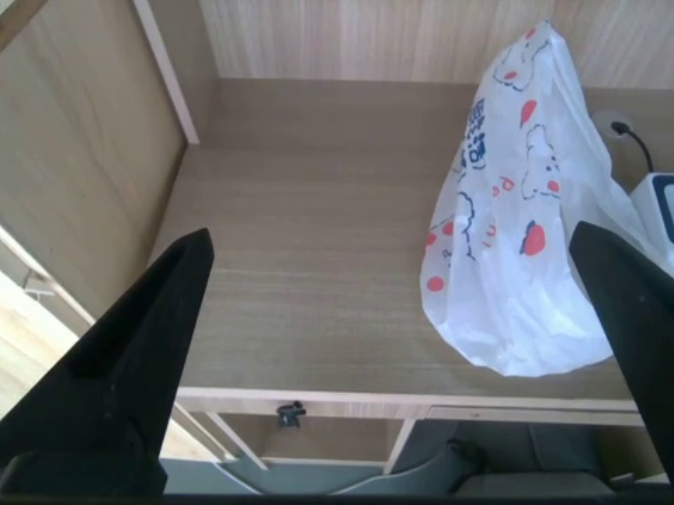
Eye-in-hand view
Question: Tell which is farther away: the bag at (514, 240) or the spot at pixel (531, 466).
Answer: the spot at pixel (531, 466)

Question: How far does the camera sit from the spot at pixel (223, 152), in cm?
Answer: 59.1 cm

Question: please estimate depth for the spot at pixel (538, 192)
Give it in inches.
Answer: 14.5 in

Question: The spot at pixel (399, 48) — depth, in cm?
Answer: 62.6 cm

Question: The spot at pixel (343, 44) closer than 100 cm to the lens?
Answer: yes

